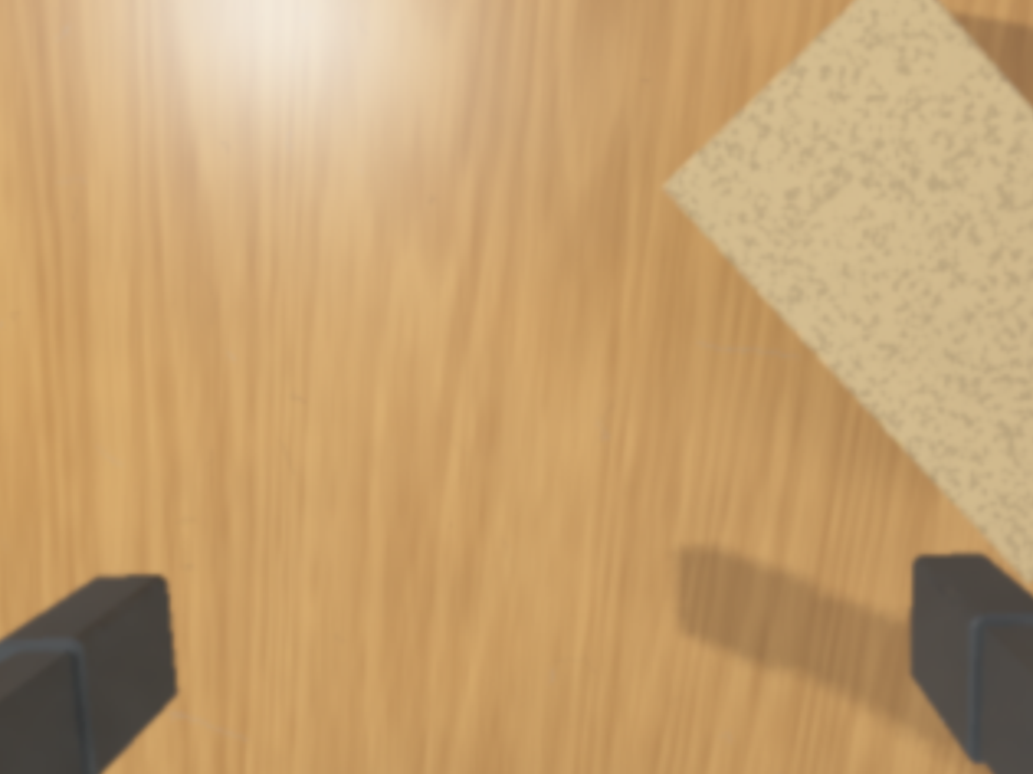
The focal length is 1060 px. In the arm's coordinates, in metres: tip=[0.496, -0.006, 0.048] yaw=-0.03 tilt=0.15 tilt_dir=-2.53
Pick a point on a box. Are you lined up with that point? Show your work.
Box: at (969, 277)
Going straight down, the gripper lands at: (628, 414)
Error right in the image ≈ 0.064 m
Error up in the image ≈ 0.038 m
Image right, in the arm's axes = (cos(yaw), sin(yaw)) = (cos(-0.03), sin(-0.03)) = (1.000, -0.030)
Image up, in the arm's axes = (-sin(yaw), cos(yaw)) = (0.030, 1.000)
Move = error right × image right + error up × image up = 0.064 × (1.000, -0.030) + 0.038 × (0.030, 1.000) = (0.065, 0.036) m
Goal = tip + move = (0.496, -0.006) + (0.065, 0.036) = (0.561, 0.030) m
Length of the move = √(0.065² + 0.036²) = 0.074 m
Lined up (within 0.02 m)? 0.074 ≥ 0.02, so no
